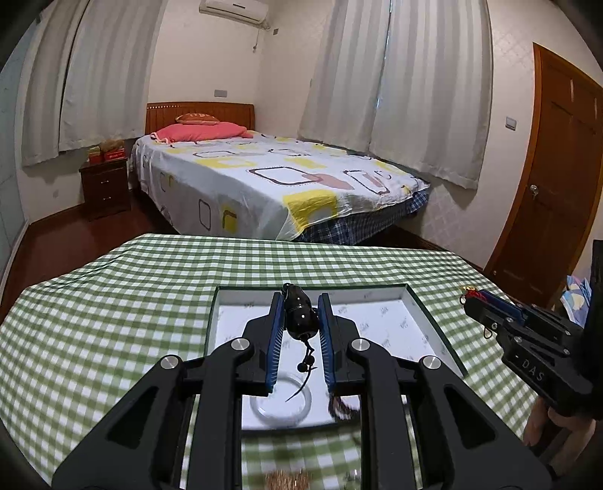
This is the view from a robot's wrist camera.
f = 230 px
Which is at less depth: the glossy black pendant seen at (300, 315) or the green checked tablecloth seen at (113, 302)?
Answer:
It's the glossy black pendant.
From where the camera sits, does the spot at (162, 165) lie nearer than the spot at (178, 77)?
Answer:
yep
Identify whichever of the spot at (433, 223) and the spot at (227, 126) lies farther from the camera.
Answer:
It's the spot at (227, 126).
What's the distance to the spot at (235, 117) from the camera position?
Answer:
About 239.6 cm from the camera.
